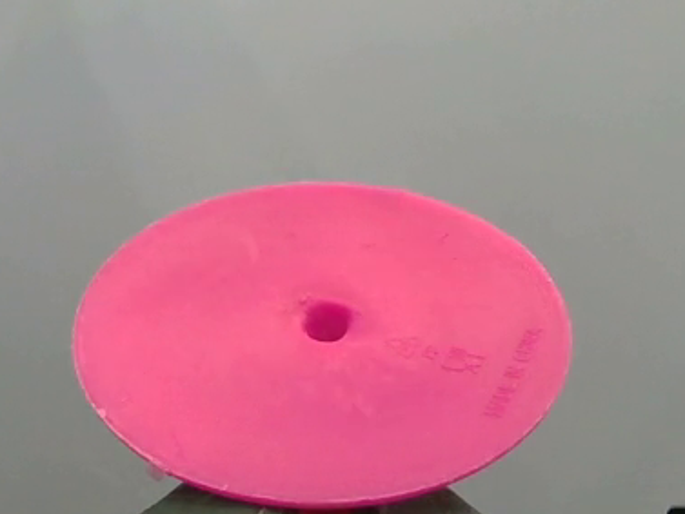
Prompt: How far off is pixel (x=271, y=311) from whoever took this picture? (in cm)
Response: The camera sees pixel (x=271, y=311) at a depth of 10.9cm.

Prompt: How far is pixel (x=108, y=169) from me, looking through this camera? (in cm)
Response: From the lens, pixel (x=108, y=169) is about 57.5cm away.

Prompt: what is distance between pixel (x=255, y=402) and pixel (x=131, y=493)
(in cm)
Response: The direct distance between pixel (x=255, y=402) and pixel (x=131, y=493) works out to 53.9cm.

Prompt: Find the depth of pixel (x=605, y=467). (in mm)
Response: The z-distance from the camera to pixel (x=605, y=467) is 578mm.

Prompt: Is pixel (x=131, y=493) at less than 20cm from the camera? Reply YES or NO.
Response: NO

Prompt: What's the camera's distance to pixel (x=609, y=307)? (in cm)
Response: The depth of pixel (x=609, y=307) is 57.9cm.

